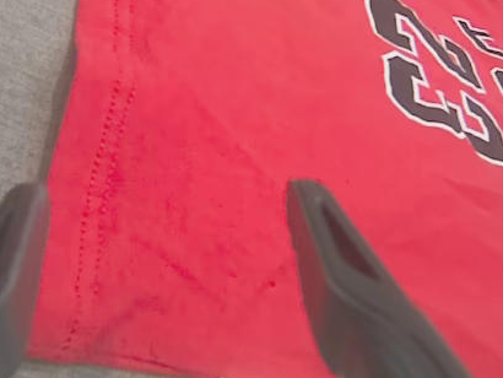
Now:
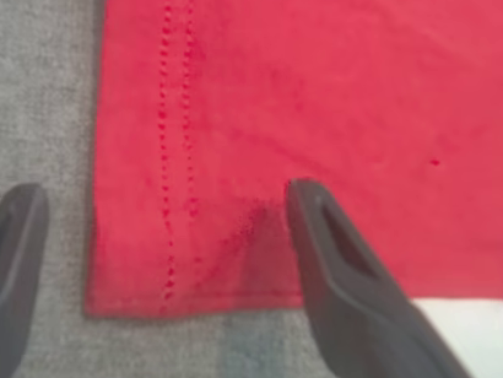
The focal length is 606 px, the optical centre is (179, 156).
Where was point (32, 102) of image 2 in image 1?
out of view
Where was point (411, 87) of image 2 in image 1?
[265, 232]
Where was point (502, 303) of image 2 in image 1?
out of view
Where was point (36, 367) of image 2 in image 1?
out of view
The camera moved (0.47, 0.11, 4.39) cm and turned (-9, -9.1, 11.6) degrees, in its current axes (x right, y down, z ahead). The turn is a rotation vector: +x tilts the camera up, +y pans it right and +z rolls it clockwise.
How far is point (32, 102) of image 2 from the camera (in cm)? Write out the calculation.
In image 1: out of view, so can't triangulate
Depth ≈ 10.8 cm
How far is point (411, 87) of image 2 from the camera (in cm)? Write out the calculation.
In image 1: (265, 232)
Lens distortion: small
With the camera's turn undone = (265, 232) rotated by (9, 9.1, -11.6) degrees = (370, 109)
Shift in x = 370 - 411 = -41 px
Pixels from centre = 370 - 179 = 191 px
Depth = (focal length · move right - pixels from centre · move ahead) / shift = (606 · 0.47 - 191 · 4.39) / (-41) = (284.82 - 838.49) / (-41) = -553.67 / (-41) = 13.5 cm
